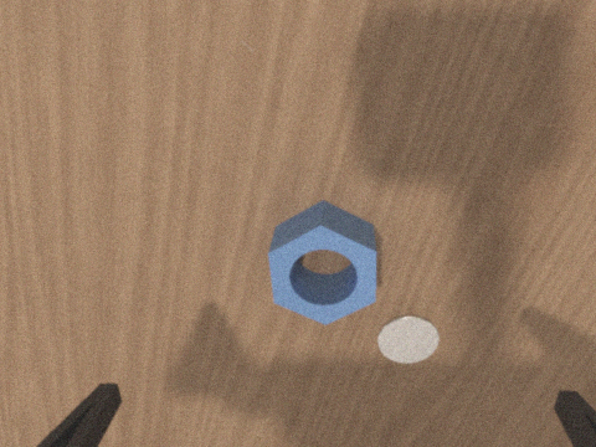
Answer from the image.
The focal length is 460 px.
Prompt: Estimate how far the nut at (319, 287) lies from the coin at (407, 338) in the physical scene.
[A] 0.04 m
[B] 0.06 m
Response: [A]

Prompt: So which is further, the nut at (319, 287) or point (433, 397)?
[A] the nut at (319, 287)
[B] point (433, 397)
Response: [B]

Prompt: the camera and the coin at (407, 338) more than 0.3 m apart?
[A] Yes
[B] No
Response: [B]

